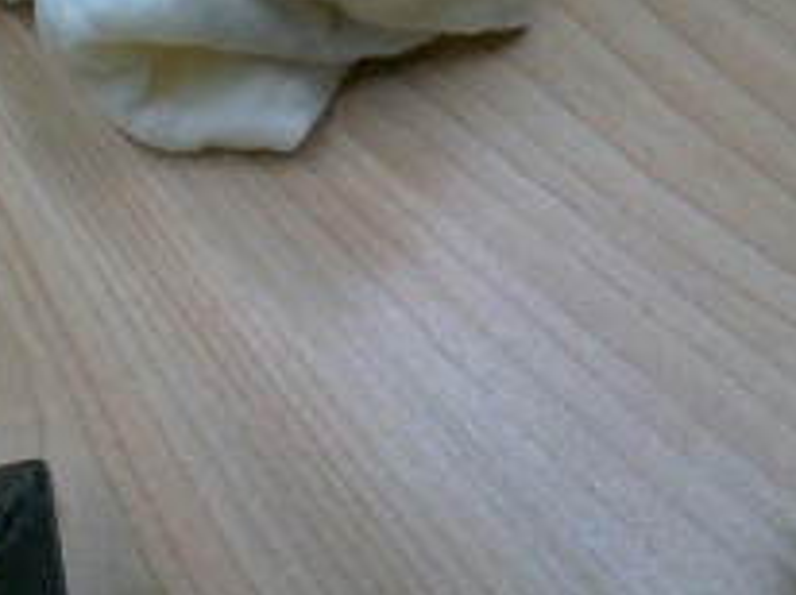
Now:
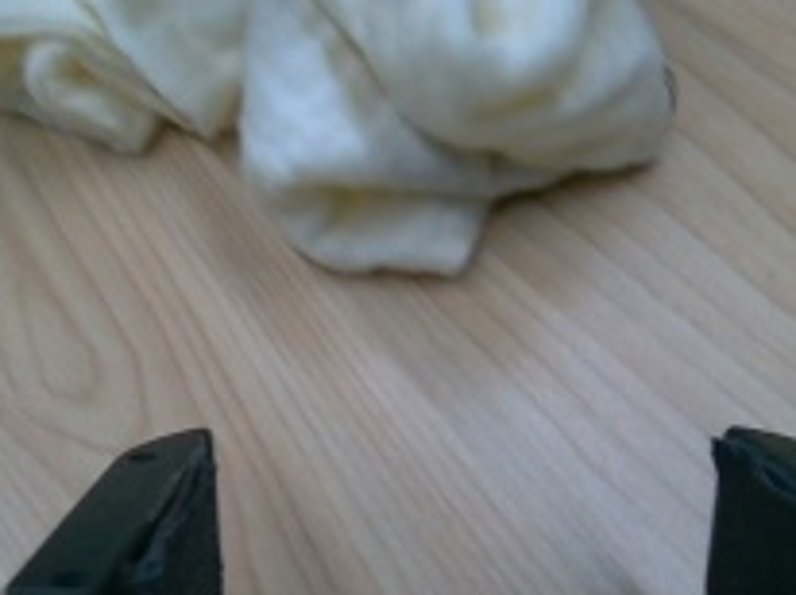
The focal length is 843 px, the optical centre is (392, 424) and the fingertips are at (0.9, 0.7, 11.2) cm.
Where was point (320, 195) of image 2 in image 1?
[135, 60]
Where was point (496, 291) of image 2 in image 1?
[346, 171]
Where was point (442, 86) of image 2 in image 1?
out of view
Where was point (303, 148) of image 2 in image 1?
out of view
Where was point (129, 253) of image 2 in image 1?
out of view
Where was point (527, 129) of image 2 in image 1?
out of view
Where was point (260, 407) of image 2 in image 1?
[73, 302]
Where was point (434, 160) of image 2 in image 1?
[261, 13]
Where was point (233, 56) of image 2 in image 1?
out of view
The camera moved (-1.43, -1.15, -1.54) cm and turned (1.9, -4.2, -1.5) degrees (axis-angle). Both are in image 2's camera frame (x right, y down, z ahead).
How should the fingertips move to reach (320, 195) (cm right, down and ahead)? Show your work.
Match in image 1: (135, 60)
Lens distortion: small
Corrected for the turn = (135, 60) rotated by (-1.9, 4.2, 1.5) degrees = (213, 94)
Disparity in x = 213 - 320 = -107 px
Pixels from centre = 213 - 392 = -179 px
Depth = (focal length * move right - pixels from centre * move ahead) / disparity = (843 * (-1.43) - (-179) * (-1.54)) / (-107) = (-1205.49 - 275.66) / (-107) = -1481.15 / (-107) = 13.8 cm
Right of the camera = (x - centre x) * depth / focal length = (320 - 392) * 13.8 / 843 = -1.2 cm
Down from the camera = (y - centre y) * depth / focal length = (195 - 424) * 13.8 / 843 = -3.7 cm
From the fingertips = (right, down, depth) - fingertips = (-1.2, -3.7, 13.8) - (0.9, 0.7, 11.2) = (-2.1, -4.4, 2.6) cm
Between the fingers? no
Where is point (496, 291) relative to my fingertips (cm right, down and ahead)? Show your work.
Match in image 1: (346, 171)
Lens distortion: small
Corrected for the turn = (346, 171) rotated by (-1.9, 4.2, 1.5) degrees = (414, 201)
Disparity in y = 201 - 291 = -90 px
Pixels from centre = 201 - 424 = -223 px
Depth = (focal length * move down - pixels from centre * move ahead) / disparity = (843 * (-1.15) - (-223) * (-1.54)) / (-90) = (-969.45 - 343.42) / (-90) = -1312.87 / (-90) = 14.6 cm
Right of the camera = (x - centre x) * depth / focal length = (496 - 392) * 14.6 / 843 = 1.8 cm
Down from the camera = (y - centre y) * depth / focal length = (291 - 424) * 14.6 / 843 = -2.3 cm
From the fingertips = (right, down, depth) - fingertips = (1.8, -2.3, 14.6) - (0.9, 0.7, 11.2) = (0.9, -3.0, 3.4) cm
Between the fingers? no
